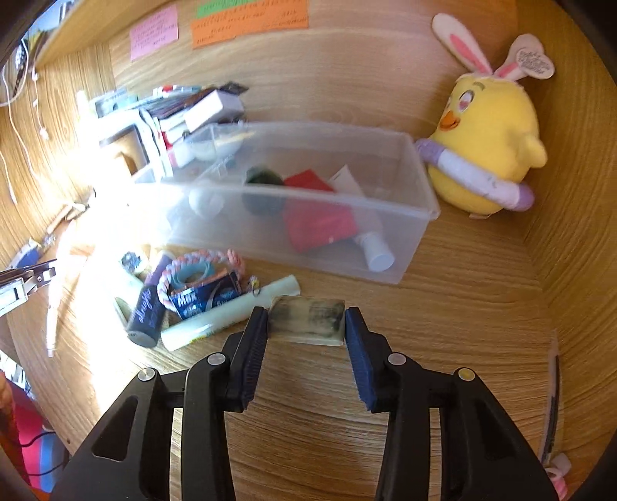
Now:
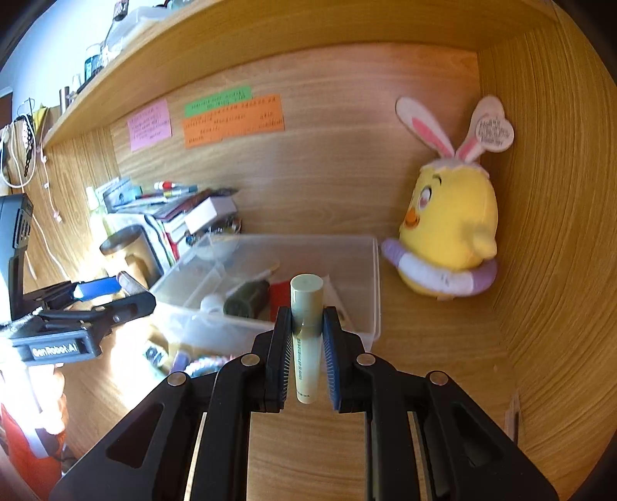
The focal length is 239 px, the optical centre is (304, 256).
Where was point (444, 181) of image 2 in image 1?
[487, 88]
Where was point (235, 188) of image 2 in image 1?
[244, 85]
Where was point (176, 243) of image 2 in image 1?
[172, 143]
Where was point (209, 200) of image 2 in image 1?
[215, 94]
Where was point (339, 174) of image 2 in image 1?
[365, 76]
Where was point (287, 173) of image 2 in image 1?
[307, 70]
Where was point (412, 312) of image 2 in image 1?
[445, 224]
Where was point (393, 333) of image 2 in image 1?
[427, 242]
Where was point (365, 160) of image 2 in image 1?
[395, 65]
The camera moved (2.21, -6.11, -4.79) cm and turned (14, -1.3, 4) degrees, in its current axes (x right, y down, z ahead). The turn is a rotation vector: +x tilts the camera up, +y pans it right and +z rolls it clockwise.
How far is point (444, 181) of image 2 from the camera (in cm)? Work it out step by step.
In image 1: (487, 88)
Lens distortion: too large to triangulate
Depth by eye ≈ 22.2 cm
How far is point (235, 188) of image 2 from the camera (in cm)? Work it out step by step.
In image 1: (244, 85)
Lens distortion: too large to triangulate
Depth by eye ≈ 41.9 cm
